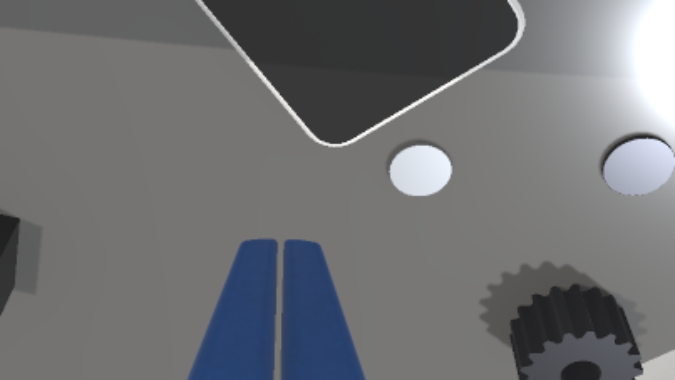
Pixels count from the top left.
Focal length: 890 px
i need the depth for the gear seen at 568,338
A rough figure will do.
About 12 inches from the camera.
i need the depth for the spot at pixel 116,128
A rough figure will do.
About 11 inches from the camera.
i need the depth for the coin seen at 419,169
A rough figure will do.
About 11 inches from the camera.
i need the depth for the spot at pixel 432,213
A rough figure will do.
About 12 inches from the camera.
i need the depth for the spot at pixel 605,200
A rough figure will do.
About 12 inches from the camera.
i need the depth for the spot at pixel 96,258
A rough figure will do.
About 12 inches from the camera.
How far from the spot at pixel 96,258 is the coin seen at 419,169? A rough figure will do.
It comes to 5 inches.
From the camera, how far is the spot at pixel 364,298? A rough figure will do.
The spot at pixel 364,298 sits about 13 inches away.
